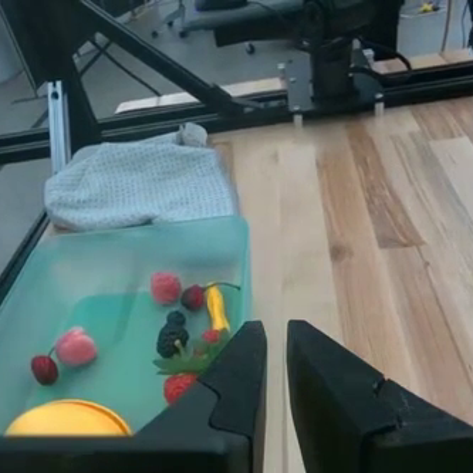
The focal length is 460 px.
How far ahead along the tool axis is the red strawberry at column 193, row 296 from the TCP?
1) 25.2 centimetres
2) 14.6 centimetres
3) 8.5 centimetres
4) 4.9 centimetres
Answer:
1
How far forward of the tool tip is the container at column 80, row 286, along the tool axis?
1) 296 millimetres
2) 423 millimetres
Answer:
1
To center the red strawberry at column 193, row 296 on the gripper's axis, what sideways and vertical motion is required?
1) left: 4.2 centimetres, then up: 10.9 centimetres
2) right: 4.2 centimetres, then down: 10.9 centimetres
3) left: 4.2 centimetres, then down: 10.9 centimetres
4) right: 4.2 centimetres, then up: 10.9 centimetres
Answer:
3
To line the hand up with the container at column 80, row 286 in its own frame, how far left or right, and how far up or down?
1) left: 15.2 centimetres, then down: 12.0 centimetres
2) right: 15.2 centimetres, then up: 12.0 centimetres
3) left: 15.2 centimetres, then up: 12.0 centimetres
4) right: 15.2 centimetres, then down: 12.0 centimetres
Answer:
1
